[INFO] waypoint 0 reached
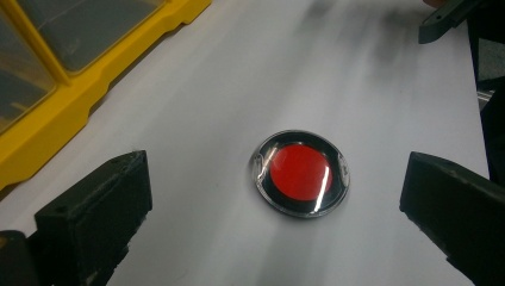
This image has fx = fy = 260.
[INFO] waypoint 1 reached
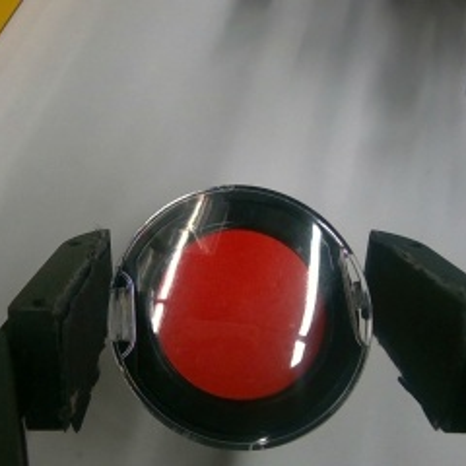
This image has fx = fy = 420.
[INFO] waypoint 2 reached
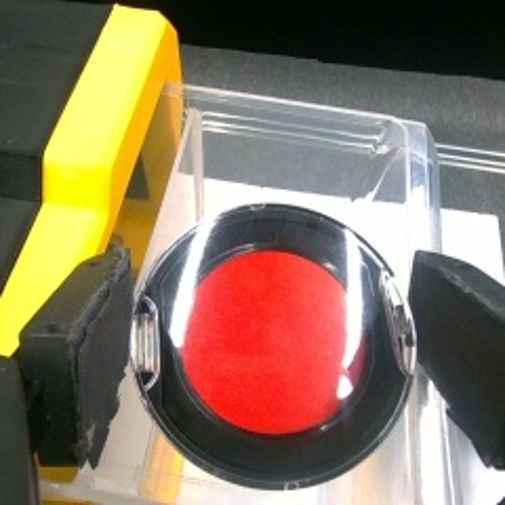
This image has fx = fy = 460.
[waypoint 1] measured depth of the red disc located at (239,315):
3.3 inches.
